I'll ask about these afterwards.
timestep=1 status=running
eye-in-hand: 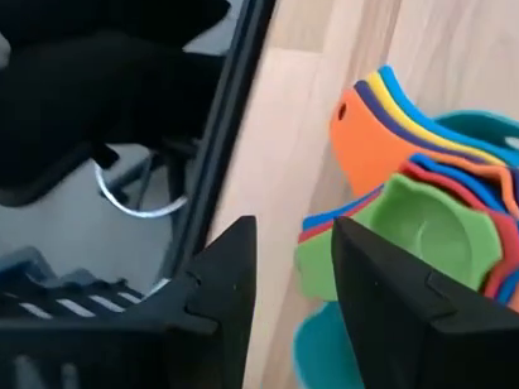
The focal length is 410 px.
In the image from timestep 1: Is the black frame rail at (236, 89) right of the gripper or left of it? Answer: left
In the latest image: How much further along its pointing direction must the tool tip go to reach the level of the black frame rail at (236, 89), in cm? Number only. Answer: 22.9
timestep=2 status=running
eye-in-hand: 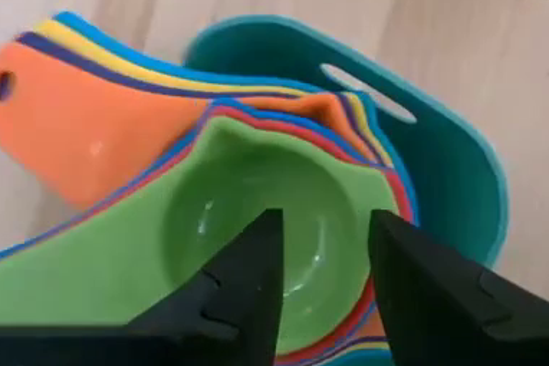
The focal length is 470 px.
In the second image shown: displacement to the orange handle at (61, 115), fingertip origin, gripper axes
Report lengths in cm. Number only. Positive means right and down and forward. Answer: -7.8, -1.7, 3.9
